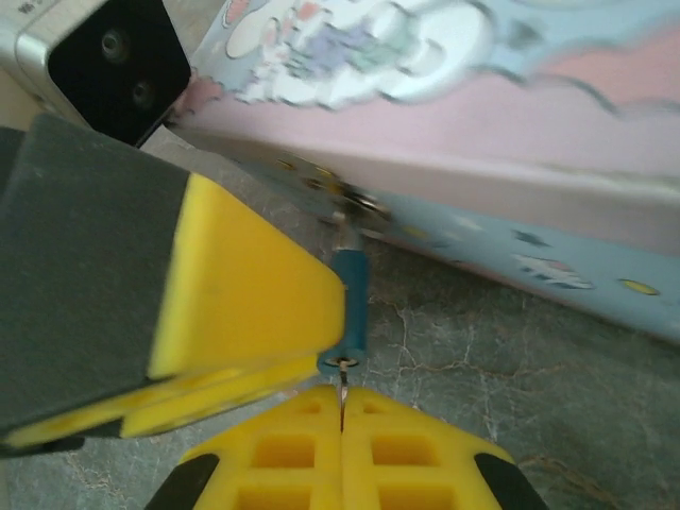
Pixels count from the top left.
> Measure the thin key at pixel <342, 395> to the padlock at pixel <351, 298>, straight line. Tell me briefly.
About 0.021 m.
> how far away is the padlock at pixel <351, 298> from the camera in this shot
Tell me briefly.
It's 0.092 m away.
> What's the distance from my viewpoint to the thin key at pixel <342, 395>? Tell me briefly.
It's roughly 0.086 m from the lens.
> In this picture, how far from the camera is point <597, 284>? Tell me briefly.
The depth is 0.087 m.
